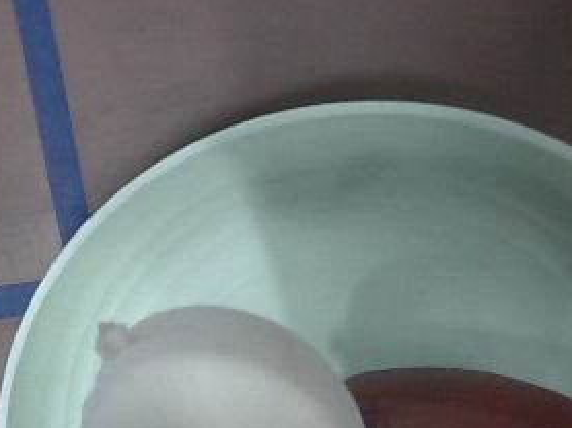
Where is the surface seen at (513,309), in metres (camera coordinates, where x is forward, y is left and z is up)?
(0.269, -0.061, -0.026)

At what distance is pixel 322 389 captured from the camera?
0.538 feet

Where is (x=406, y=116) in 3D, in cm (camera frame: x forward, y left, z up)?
(24.2, -2.9, 2.4)

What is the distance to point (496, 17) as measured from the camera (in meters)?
0.257

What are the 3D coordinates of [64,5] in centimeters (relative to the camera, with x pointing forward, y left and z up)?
(26.4, 6.1, 5.7)

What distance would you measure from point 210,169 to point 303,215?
2.9cm

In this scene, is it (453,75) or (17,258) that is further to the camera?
(17,258)

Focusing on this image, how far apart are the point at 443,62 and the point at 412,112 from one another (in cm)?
2.6

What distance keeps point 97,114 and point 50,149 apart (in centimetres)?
1.8

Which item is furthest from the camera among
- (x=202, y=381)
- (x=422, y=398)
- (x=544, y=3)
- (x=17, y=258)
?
(x=17, y=258)

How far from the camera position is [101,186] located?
275mm

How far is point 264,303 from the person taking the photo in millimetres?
274

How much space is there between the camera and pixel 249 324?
0.168 meters

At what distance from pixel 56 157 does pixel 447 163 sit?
10.9 centimetres

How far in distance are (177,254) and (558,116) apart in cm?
10.7

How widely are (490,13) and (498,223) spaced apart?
0.054 metres

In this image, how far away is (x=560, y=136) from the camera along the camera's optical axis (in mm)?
262

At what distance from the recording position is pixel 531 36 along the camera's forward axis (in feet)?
0.844

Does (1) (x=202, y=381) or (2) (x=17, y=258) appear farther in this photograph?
(2) (x=17, y=258)

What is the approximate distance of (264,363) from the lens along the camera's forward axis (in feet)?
0.528

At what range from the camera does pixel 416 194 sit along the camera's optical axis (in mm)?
262

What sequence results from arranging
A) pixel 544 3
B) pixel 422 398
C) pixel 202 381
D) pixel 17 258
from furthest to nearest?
pixel 17 258, pixel 544 3, pixel 422 398, pixel 202 381

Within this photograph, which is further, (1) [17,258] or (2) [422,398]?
(1) [17,258]
